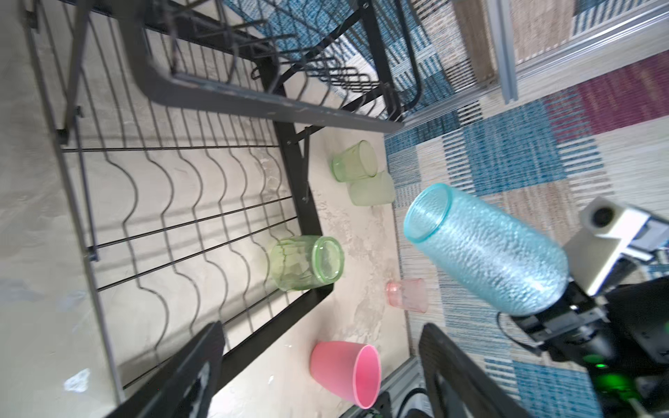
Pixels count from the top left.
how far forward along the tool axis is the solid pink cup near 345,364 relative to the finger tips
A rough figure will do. The along-axis distance from the fingertips to the solid pink cup near 345,364 works out to 16 cm.
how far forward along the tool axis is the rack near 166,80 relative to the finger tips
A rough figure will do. The along-axis distance from the fingertips to the rack near 166,80 works out to 3 cm.
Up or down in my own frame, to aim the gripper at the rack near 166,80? In the gripper's own frame, the vertical direction toward the rack near 166,80 is up.
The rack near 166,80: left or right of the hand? To bring the tool in line with the rack near 166,80, nudge it left.
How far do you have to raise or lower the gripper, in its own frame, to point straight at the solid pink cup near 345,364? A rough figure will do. The up/down offset of the solid pink cup near 345,364 from the tool axis, in the gripper frame, is 29 cm down.
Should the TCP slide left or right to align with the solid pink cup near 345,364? The side of the gripper that the solid pink cup near 345,364 is on is the right.
